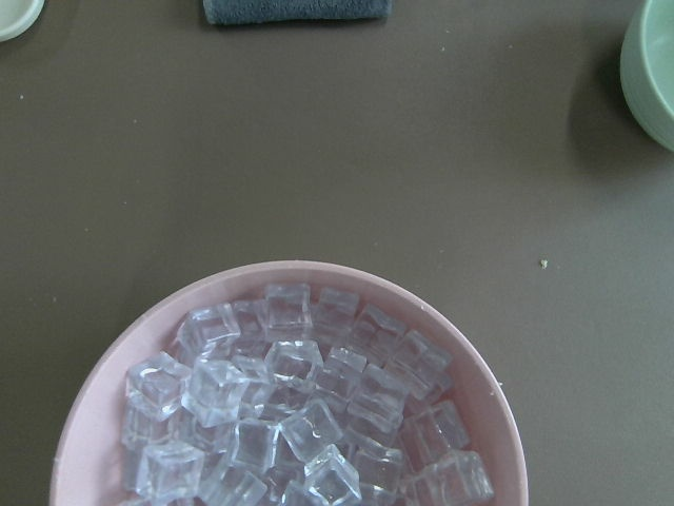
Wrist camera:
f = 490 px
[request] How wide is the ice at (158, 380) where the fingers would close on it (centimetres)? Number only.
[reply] 2.7
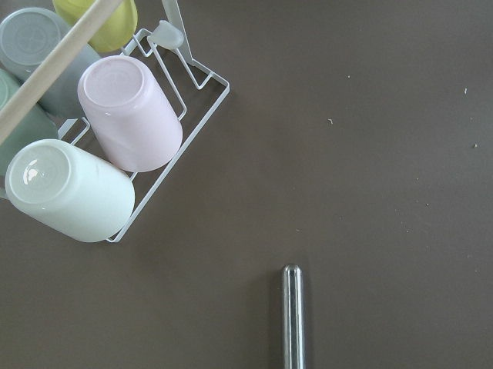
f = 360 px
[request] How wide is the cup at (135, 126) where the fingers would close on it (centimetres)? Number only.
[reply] 6.3
